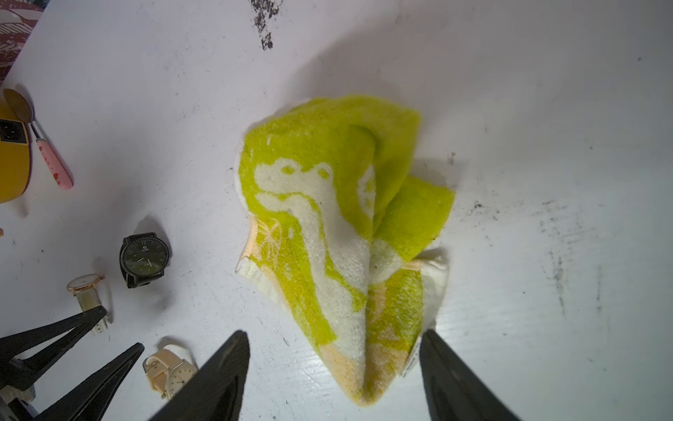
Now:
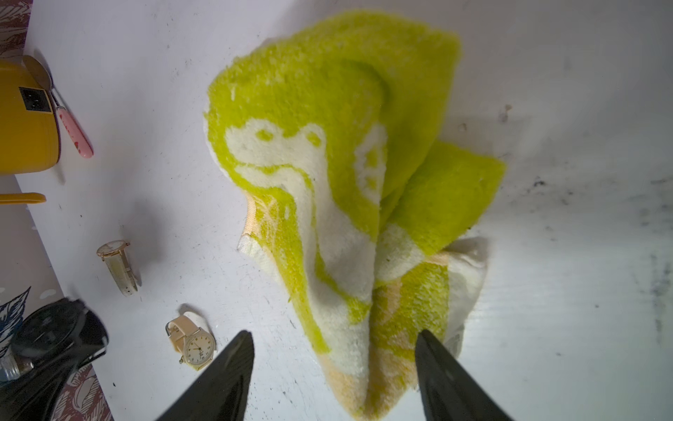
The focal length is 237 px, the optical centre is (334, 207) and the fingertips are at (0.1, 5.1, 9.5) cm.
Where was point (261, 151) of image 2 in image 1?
[282, 181]
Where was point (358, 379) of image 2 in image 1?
[358, 363]
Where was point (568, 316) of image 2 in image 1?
[507, 303]
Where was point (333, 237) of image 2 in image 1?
[341, 242]
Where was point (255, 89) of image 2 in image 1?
[288, 138]
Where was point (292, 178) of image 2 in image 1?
[299, 203]
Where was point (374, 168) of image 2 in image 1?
[370, 192]
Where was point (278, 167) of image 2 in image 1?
[291, 194]
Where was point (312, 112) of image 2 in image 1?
[325, 155]
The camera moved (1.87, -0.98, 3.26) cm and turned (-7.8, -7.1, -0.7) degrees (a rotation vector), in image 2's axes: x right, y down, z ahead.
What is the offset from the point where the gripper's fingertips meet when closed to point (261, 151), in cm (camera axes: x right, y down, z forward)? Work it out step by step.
Match in image 1: (282, 181)
Lens distortion: small
Corrected for the turn = (282, 181) rotated by (7.8, 7.1, 0.7) degrees = (312, 148)
Parallax in x = 312 - 261 = 51 px
Pixels from centre = 312 - 334 = -22 px
Depth = (focal length * move right - pixels from centre * move ahead) / parallax = (237 * 1.87 - (-22) * 3.26) / 51 = (443.19 - (-71.72)) / 51 = 514.91 / 51 = 10.1 cm
Right of the camera = (x - centre x) * depth / focal length = (261 - 334) * 10.1 / 237 = -3.1 cm
Down from the camera = (y - centre y) * depth / focal length = (151 - 207) * 10.1 / 237 = -2.4 cm
Offset = (right, down, depth) - fingertips = (-3.1, -2.4, 10.1) - (0.1, 5.1, 9.5) = (-3.2, -7.5, 0.6) cm
Between the fingers? no
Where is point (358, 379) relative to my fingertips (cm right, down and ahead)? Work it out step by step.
Match in image 1: (358, 363)
Lens distortion: small
Corrected for the turn = (358, 363) rotated by (7.8, 7.1, 0.7) degrees = (384, 323)
Parallax in y = 323 - 379 = -56 px
Pixels from centre = 323 - 207 = 116 px
Depth = (focal length * move down - pixels from centre * move ahead) / parallax = (237 * (-0.98) - 116 * 3.26) / (-56) = (-232.26 - 378.16) / (-56) = -610.42 / (-56) = 10.9 cm
Right of the camera ≈ 1.1 cm
Down from the camera ≈ 7.4 cm
Offset = (right, down, depth) - fingertips = (1.1, 7.4, 10.9) - (0.1, 5.1, 9.5) = (1.0, 2.3, 1.4) cm
Between the fingers? no
